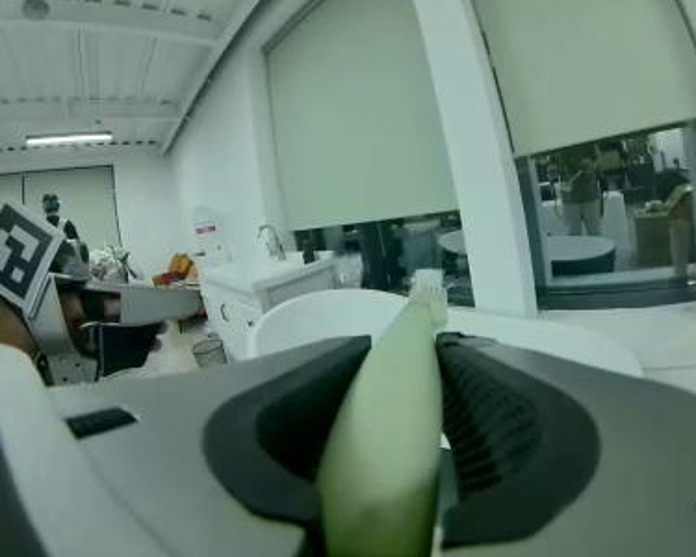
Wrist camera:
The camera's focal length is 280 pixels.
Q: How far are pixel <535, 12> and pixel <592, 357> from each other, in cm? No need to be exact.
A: 125cm
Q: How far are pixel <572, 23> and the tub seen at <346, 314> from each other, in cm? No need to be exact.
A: 156cm
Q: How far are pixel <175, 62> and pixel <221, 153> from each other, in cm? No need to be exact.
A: 122cm
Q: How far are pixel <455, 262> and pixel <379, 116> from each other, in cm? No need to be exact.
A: 92cm
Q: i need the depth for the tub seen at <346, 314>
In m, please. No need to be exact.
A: 1.37m
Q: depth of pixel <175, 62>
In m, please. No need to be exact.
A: 2.27m
